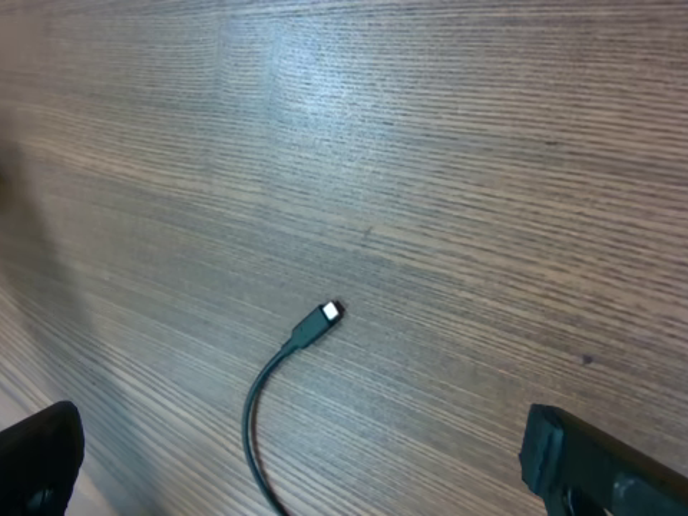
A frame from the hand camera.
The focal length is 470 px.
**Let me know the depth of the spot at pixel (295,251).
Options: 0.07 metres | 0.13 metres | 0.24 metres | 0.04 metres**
0.24 metres

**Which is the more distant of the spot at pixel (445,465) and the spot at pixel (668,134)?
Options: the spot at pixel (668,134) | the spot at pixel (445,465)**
the spot at pixel (445,465)

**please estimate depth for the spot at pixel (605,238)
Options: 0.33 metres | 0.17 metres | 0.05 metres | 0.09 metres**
0.17 metres

